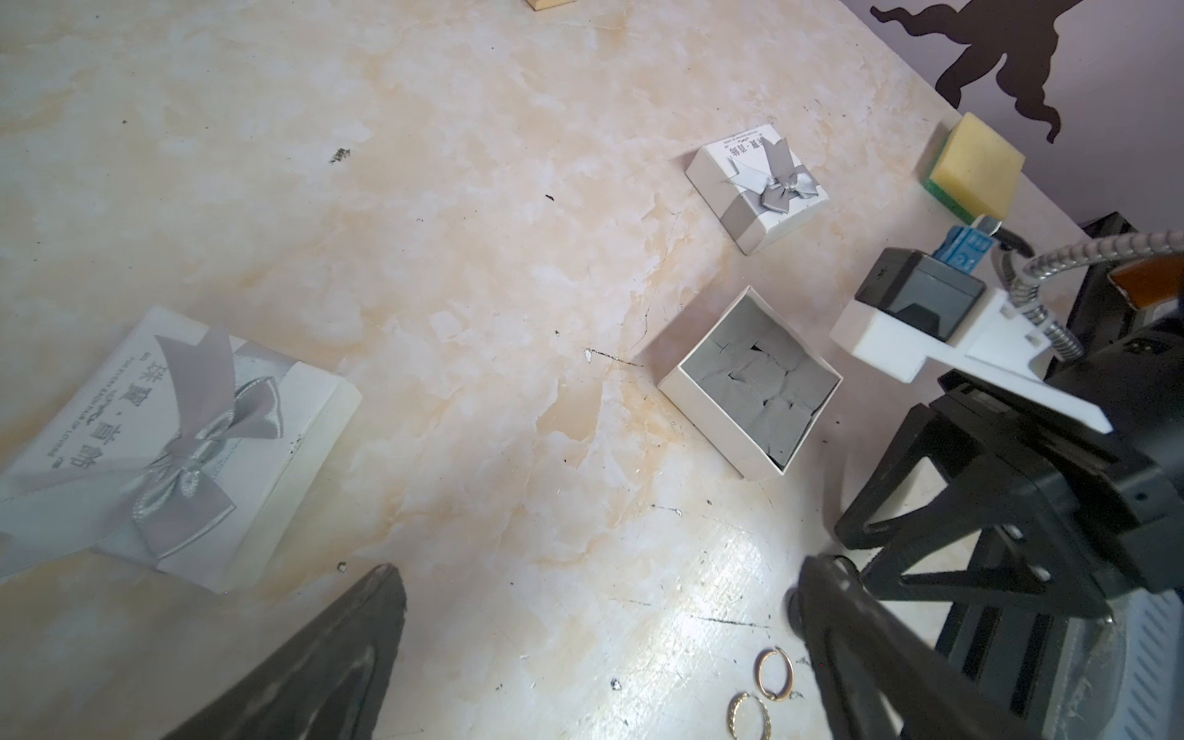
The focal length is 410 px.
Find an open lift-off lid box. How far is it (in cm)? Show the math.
Position in the image: (749, 385)
Edges: (707, 438), (801, 343)
Apparent size = √((801 − 707)² + (438 − 343)²) = 134 px
Physical size ≈ 7.7 cm
Depth = focal length × physical size ÷ apparent size = 410 × 7.7 ÷ 134 = 23.6 cm
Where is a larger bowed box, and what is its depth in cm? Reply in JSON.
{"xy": [172, 442], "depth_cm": 13.9}
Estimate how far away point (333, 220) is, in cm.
22.4
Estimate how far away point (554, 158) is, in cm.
28.1
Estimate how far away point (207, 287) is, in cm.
19.5
